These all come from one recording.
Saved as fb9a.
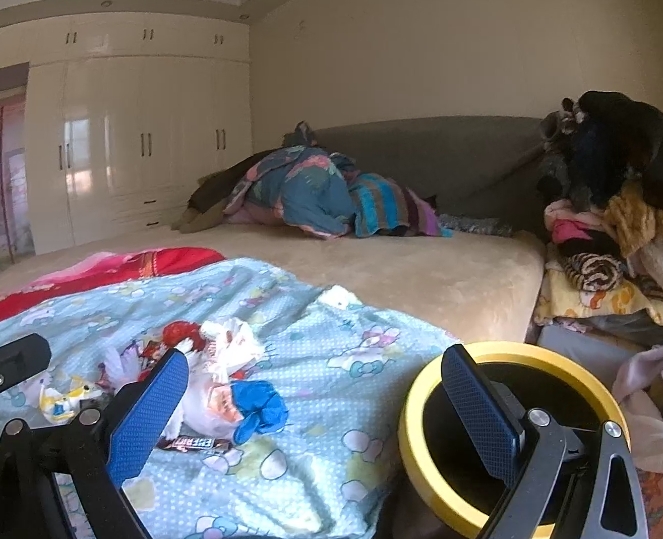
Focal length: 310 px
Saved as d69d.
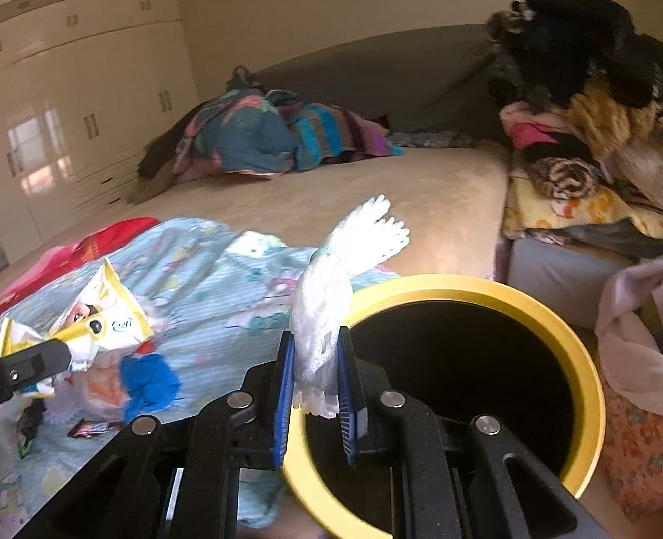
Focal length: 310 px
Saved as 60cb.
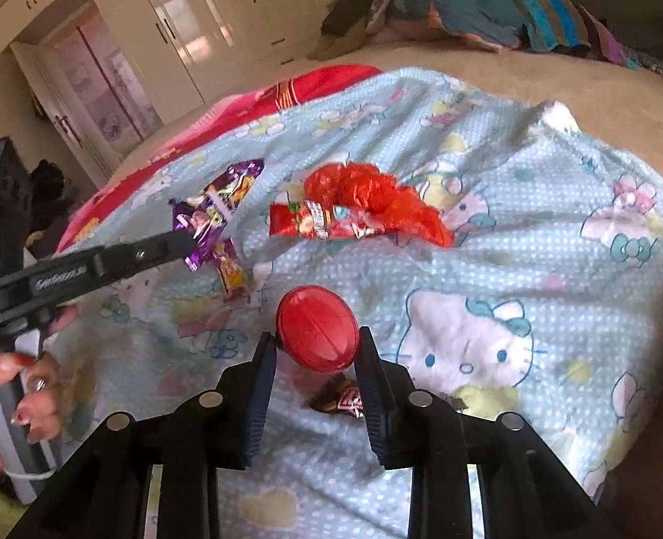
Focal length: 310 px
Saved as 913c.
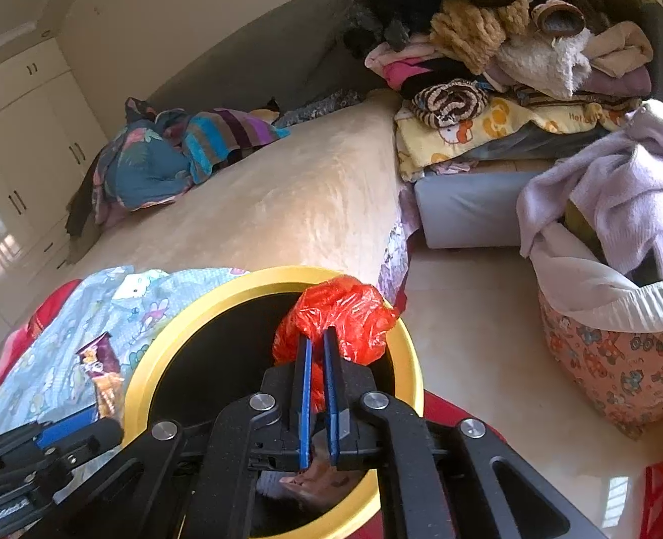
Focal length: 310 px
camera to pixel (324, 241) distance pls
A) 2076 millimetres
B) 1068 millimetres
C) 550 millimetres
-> C
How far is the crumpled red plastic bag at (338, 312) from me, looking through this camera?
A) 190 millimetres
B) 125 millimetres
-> B
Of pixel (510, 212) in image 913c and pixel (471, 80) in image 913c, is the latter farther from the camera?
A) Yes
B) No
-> B
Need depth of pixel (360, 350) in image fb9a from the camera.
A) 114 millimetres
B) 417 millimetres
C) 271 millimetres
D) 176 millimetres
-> B
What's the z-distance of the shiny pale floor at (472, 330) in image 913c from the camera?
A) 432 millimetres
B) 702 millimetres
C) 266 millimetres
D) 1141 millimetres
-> B
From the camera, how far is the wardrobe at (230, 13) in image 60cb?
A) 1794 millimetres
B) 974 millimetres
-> A
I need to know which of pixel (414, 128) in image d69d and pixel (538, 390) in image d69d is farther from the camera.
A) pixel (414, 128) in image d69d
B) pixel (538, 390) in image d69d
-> A
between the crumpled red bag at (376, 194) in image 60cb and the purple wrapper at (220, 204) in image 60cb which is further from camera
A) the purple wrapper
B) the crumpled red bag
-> B
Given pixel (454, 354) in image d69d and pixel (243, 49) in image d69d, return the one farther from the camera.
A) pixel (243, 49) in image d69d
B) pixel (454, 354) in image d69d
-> A
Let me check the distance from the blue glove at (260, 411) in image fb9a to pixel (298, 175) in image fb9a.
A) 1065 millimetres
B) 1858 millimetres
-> A
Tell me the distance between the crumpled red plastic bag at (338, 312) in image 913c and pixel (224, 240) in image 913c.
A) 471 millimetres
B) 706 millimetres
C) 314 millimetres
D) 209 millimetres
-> A
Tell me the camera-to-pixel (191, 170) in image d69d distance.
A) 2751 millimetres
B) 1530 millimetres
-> B
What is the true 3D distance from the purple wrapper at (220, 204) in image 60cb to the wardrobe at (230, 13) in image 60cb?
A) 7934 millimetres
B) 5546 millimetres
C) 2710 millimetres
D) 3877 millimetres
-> C
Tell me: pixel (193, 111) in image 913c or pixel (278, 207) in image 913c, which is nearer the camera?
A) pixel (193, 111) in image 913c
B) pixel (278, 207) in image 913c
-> B
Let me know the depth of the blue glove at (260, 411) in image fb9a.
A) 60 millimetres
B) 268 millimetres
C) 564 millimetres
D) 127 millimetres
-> B
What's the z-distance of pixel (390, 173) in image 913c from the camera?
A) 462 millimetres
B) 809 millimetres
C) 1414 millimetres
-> B
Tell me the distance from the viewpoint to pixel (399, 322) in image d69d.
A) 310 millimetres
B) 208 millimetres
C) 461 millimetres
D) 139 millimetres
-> A
